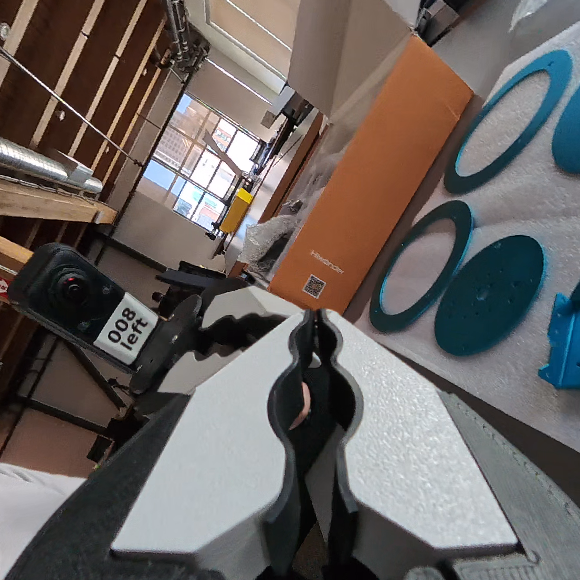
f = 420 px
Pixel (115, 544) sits 6.2 cm from the camera.
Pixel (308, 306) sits 44.6 cm from the camera.
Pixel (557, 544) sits 5.7 cm from the camera.
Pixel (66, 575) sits 5.8 cm from the camera.
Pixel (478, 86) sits 45.0 cm from the camera.
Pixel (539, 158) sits 27.3 cm from the camera.
